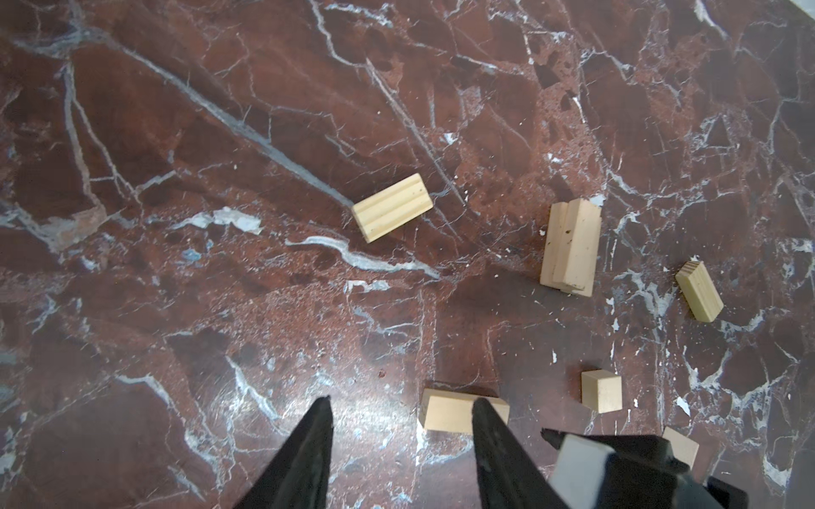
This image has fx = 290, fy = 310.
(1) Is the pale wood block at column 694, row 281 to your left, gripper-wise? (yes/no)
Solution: no
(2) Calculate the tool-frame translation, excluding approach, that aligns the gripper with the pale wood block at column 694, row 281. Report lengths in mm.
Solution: right by 326 mm / down by 81 mm
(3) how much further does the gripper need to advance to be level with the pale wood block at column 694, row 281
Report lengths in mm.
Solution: 207 mm
